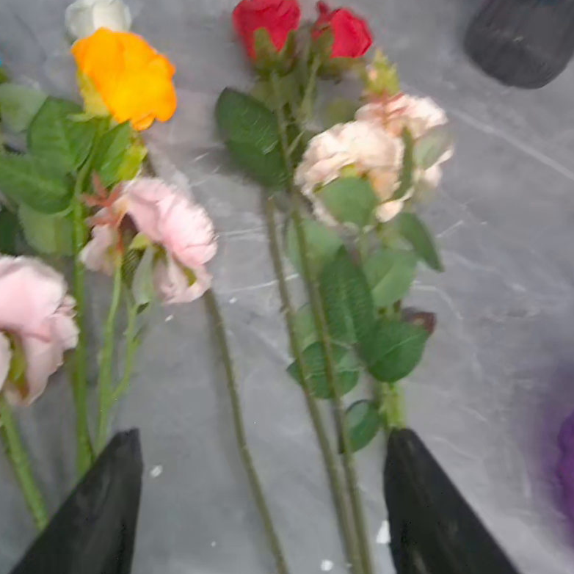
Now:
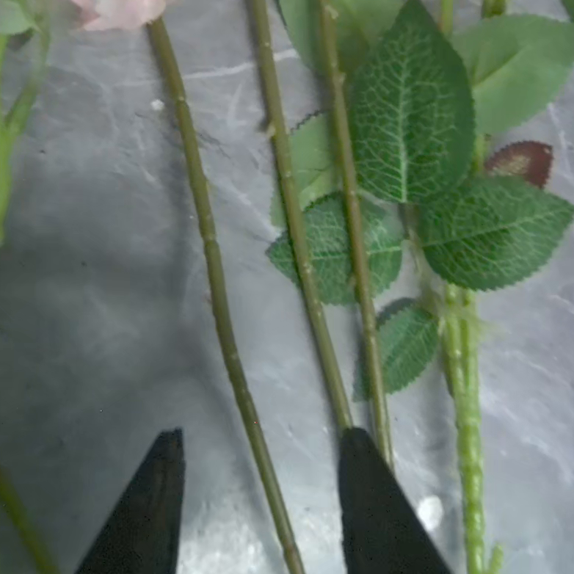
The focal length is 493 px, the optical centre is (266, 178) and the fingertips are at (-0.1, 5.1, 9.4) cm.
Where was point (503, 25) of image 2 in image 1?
[386, 254]
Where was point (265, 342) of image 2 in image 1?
[285, 417]
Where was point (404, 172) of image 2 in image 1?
[350, 325]
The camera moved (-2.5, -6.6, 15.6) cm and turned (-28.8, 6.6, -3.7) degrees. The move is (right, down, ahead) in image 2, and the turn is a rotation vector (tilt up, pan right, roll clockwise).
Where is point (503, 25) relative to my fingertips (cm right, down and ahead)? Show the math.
In image 1: (386, 254)
Lens distortion: small
Corrected for the turn = (386, 254) rotated by (28.8, -6.6, 3.7) degrees = (333, 5)
Shift in x = 333 - 503 = -170 px
Pixels from centre = 333 - 266 = 67 px
Depth = (focal length × move right - pixels from centre × move ahead) / shift = (493 × (-2.5) - 67 × 15.6) / (-170) = (-1232.5 - 1045.2) / (-170) = -2277.7 / (-170) = 13.4 cm
Right of the camera ≈ 6.5 cm
Down from the camera ≈ -3.9 cm
Offset = (right, down, depth) - fingertips = (6.5, -3.9, 13.4) - (-0.1, 5.1, 9.4) = (6.6, -9.0, 4.0) cm
Between the fingers? no
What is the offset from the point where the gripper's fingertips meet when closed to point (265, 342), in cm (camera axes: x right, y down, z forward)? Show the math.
In image 1: (285, 417)
Lens distortion: small, but non-square pixels can throw off triangulation
Estimated depth ≈ 13.6 cm
Right of the camera ≈ 0.0 cm
Down from the camera ≈ 4.2 cm
Offset = (right, down, depth) - fingertips = (0.0, 4.2, 13.6) - (-0.1, 5.1, 9.4) = (0.1, -0.9, 4.2) cm
Between the fingers? no
